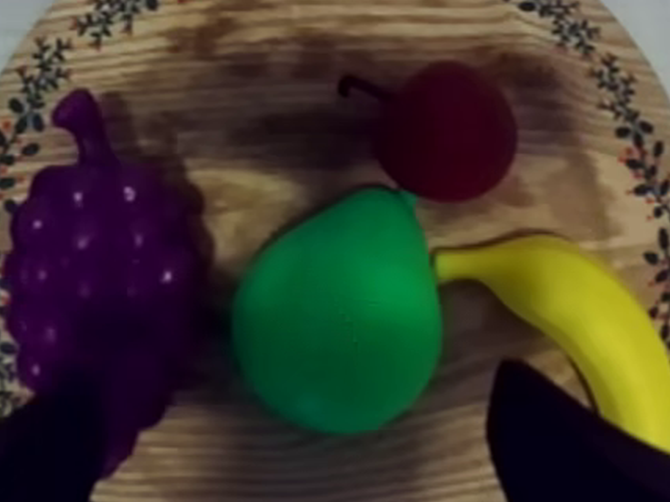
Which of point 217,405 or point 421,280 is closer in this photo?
point 421,280

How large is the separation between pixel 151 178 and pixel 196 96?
51 mm

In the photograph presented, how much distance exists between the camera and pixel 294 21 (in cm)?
22.4

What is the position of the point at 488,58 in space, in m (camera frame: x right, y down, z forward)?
(0.062, -0.077, 0.230)

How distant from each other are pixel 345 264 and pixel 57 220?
0.087 m

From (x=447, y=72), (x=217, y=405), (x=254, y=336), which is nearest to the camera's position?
(x=254, y=336)

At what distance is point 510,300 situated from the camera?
0.709 ft

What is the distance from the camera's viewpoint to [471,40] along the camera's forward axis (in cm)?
22.9

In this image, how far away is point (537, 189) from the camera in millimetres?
230

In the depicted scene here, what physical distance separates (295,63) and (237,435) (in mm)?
143

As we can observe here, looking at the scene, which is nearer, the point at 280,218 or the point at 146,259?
the point at 146,259

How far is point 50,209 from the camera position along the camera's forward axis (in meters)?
0.169

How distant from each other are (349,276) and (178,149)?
0.088 meters

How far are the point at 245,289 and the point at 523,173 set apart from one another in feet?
0.392

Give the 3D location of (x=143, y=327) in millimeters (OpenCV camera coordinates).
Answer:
(-58, 23, 177)

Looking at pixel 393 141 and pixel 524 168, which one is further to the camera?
pixel 524 168

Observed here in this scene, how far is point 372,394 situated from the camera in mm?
174

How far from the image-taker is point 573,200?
231 millimetres

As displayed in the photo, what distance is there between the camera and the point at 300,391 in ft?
0.567

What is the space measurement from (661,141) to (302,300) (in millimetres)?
171

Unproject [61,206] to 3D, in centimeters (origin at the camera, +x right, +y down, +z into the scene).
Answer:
(-8.2, -1.3, 17.0)

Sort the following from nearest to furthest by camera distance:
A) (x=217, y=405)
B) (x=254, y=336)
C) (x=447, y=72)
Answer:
(x=254, y=336) < (x=447, y=72) < (x=217, y=405)

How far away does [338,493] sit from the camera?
0.736 feet
